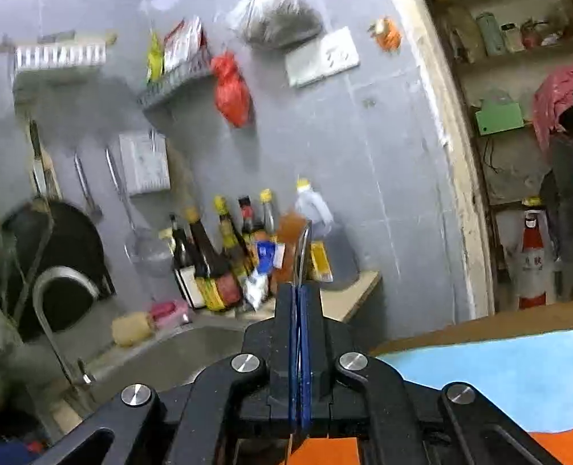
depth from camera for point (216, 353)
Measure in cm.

It's 81.1cm away.

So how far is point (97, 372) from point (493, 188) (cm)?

Around 191.4cm.

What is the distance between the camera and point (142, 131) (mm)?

935mm or so.

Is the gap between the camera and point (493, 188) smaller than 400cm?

Yes

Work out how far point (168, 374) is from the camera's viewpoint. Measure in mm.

Close to 773mm.

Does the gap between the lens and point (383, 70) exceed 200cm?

No

